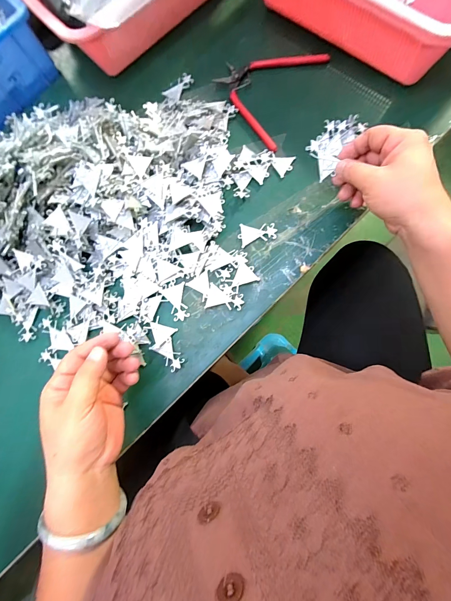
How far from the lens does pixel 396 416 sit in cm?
16.0

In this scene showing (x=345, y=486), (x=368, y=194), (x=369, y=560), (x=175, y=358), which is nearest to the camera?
(x=369, y=560)

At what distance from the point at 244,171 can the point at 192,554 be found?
1.186 feet

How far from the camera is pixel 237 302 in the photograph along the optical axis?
0.32 metres

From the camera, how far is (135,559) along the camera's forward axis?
6.45 inches

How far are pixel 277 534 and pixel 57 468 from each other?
175mm

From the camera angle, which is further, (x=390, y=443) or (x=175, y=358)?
(x=175, y=358)

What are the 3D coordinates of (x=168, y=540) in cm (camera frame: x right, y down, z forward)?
(-3.3, 13.8, 16.1)

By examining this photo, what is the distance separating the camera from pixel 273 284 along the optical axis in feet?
1.07

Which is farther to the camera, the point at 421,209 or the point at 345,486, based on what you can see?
the point at 421,209

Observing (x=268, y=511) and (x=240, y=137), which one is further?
(x=240, y=137)

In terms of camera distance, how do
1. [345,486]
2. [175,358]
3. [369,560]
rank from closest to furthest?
1. [369,560]
2. [345,486]
3. [175,358]

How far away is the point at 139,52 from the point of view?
1.292 feet

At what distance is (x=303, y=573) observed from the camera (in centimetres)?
12.7

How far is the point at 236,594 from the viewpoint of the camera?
131 mm

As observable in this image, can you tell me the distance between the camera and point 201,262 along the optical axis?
1.094 ft

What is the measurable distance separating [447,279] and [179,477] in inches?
10.97

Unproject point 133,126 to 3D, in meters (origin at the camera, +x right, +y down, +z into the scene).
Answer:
(-0.114, -0.216, 0.348)

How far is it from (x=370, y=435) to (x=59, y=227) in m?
0.37

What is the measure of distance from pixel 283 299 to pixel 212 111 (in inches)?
28.74

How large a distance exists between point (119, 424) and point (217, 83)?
1.446 feet

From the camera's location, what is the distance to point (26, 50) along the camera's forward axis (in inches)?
14.84

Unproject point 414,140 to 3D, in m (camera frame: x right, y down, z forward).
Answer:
(0.163, -0.138, 0.242)
